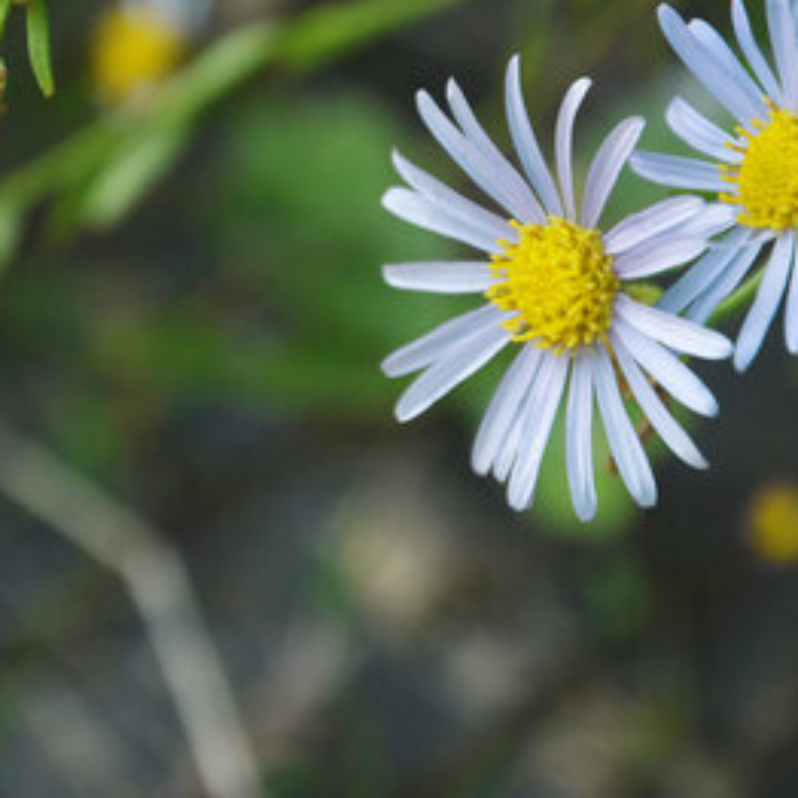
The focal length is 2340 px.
true width of the white daisy flower near (552, 296) ... 1.3 in
measured depth of the white daisy flower near (552, 296) ... 6.5 in
the white petal near (580, 443) measured length ... 0.4 in
distance from the white petal near (580, 443) to the white daisy flower near (552, 296) ... 0.4 in
